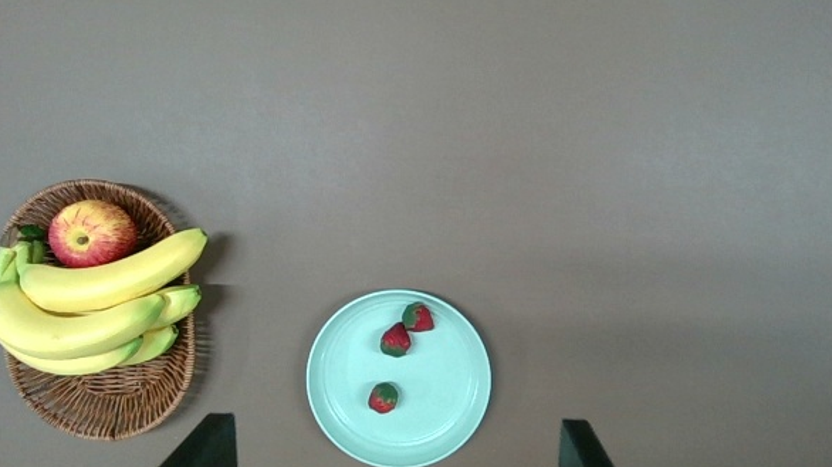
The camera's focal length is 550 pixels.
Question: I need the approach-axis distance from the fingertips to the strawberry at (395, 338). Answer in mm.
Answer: 409

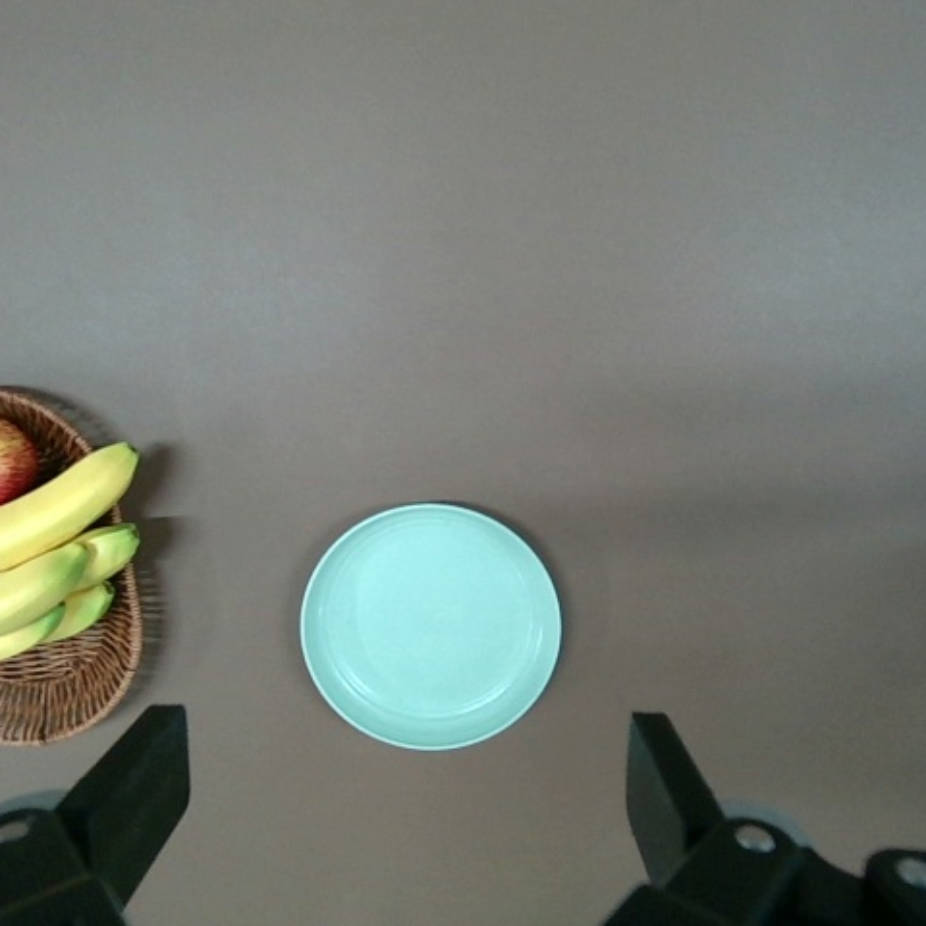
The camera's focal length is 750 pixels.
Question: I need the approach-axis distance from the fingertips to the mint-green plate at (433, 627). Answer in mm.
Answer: 418

